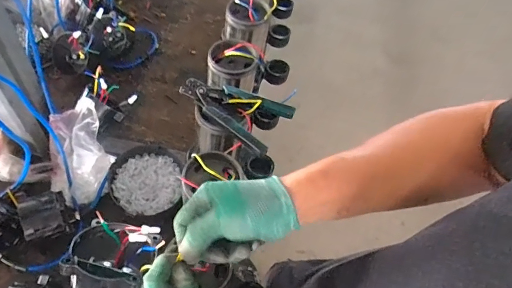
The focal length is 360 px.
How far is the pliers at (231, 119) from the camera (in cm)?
57.1
